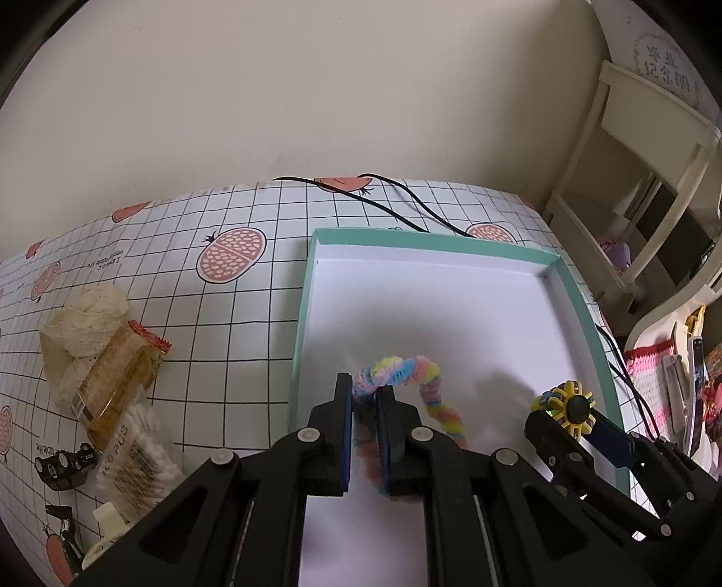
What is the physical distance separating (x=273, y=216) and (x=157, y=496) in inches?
10.00

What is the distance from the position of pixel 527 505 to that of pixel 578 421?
0.106 metres

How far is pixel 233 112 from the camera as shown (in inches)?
9.56

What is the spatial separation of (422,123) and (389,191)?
0.112m

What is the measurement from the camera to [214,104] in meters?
0.227

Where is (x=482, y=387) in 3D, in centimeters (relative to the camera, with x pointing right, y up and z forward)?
(8.2, -5.2, 16.8)

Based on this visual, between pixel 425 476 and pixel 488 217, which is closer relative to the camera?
pixel 425 476

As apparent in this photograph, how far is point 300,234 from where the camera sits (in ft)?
0.797

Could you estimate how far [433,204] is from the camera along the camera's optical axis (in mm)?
291

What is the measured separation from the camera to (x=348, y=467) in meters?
0.071

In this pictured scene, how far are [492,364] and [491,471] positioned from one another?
13.1cm

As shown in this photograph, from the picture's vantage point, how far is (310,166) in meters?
0.324

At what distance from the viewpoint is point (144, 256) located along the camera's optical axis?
0.216 metres

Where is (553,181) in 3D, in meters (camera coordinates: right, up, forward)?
(0.335, 0.222, 0.352)

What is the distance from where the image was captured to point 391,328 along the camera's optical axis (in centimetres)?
18.9

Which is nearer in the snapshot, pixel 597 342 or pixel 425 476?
pixel 425 476

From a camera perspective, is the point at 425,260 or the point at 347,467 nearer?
the point at 347,467

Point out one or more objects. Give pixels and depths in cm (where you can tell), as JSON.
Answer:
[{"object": "cream yarn ball", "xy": [86, 321]}, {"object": "cotton pack", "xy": [136, 456]}, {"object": "snack packet", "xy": [115, 384]}, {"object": "spinner", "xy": [566, 407], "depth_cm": 11.7}]
